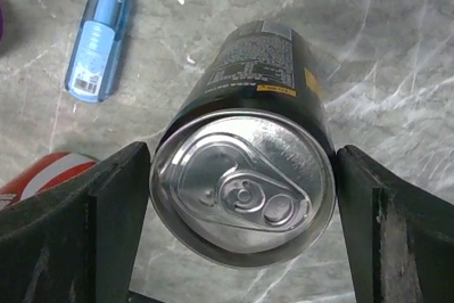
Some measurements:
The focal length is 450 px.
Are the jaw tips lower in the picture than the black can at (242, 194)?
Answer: No.
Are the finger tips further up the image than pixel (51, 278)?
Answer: Yes.
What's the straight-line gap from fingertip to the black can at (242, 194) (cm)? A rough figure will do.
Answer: I'd put it at 2 cm.
